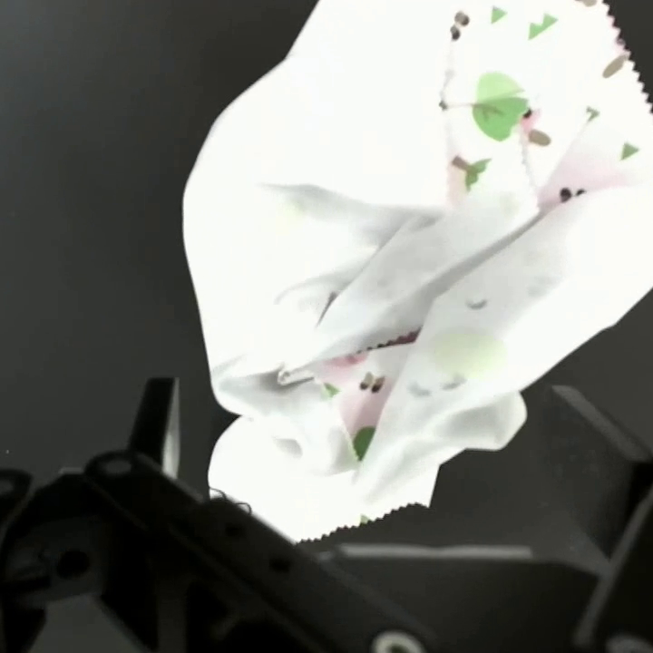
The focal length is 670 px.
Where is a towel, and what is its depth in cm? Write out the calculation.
Pixel: (443, 211)
Edges: (245, 93), (542, 374)
Size in pixels = √((542 − 245)² + (374 − 93)²) = 409 px
True size ≈ 11.5 cm
Depth = focal length × true size ÷ size in pixels = 670 × 11.5 ÷ 409 = 18.8 cm
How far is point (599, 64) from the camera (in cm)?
17.8
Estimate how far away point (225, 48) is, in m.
0.185
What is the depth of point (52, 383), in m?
0.249
